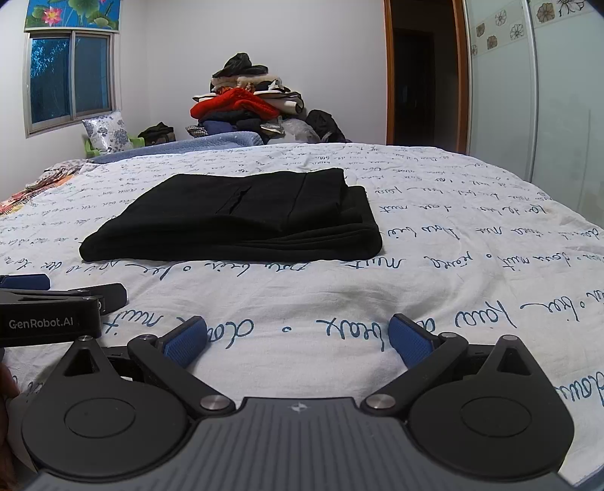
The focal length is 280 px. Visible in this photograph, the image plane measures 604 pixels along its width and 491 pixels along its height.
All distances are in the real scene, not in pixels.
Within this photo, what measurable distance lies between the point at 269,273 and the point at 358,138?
253.3 centimetres

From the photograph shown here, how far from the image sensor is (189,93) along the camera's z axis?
2.41 meters

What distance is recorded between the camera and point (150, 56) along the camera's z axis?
2.21m

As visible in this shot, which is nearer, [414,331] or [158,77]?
[414,331]

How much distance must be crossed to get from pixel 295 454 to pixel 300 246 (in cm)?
16.4

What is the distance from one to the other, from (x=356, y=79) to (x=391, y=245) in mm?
2529

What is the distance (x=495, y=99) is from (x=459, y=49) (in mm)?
488

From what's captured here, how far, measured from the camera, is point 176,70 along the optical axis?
7.515ft

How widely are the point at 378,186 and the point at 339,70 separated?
2.37 meters

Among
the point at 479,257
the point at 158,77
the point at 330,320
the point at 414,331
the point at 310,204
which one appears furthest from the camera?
the point at 158,77

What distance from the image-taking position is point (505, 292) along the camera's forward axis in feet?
0.46

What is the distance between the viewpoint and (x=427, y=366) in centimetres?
6.7

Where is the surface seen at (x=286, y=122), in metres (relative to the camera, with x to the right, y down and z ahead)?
(-0.104, -1.067, 2.095)

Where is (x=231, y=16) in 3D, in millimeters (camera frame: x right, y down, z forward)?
(-665, -2314, 1957)

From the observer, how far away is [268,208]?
24.1cm

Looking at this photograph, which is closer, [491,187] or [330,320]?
[330,320]

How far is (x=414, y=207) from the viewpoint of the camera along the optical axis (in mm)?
288

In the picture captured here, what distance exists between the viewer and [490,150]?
0.99 metres

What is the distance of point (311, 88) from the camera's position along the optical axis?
7.388ft

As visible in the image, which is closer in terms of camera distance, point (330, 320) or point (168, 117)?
point (330, 320)

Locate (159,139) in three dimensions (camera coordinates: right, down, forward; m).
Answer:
(-1.436, -1.184, 2.481)

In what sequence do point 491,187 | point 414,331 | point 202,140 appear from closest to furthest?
point 414,331 → point 491,187 → point 202,140

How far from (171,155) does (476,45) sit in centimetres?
149.2
